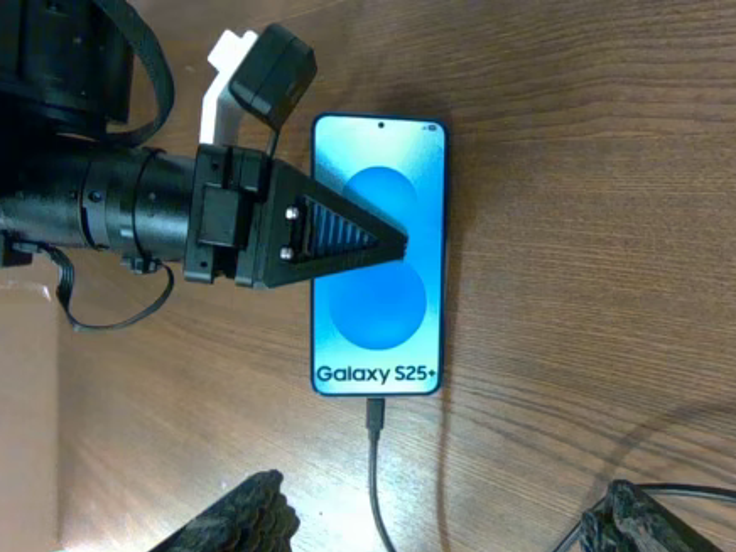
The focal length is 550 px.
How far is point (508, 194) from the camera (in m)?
0.301
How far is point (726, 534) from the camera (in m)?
0.232
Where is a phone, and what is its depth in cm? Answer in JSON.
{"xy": [377, 154], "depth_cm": 31.1}
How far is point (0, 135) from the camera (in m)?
0.240
